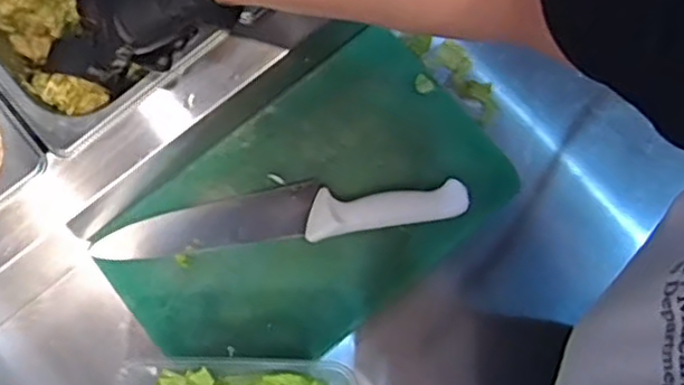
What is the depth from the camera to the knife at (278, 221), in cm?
61.6
